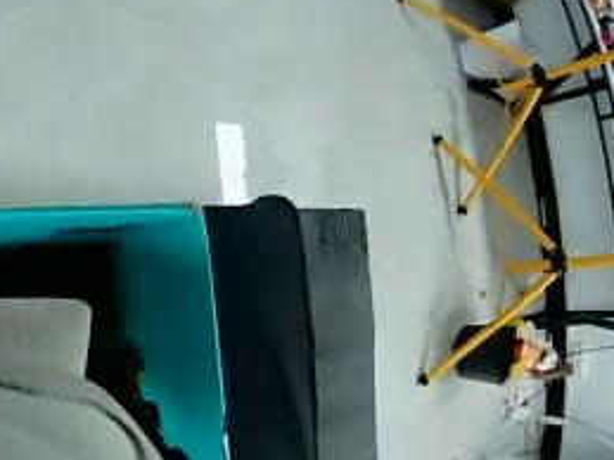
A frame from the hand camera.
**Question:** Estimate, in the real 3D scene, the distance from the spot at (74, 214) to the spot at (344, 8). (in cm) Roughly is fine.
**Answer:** 180 centimetres.

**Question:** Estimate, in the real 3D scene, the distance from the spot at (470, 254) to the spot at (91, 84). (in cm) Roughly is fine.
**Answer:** 159 centimetres.

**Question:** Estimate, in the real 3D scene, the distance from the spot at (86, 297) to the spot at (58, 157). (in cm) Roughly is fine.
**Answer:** 85 centimetres.

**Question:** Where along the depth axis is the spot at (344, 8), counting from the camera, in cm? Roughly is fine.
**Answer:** 177 centimetres.

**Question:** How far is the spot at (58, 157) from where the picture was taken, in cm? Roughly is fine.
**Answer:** 104 centimetres.

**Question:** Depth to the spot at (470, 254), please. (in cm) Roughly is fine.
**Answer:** 204 centimetres.

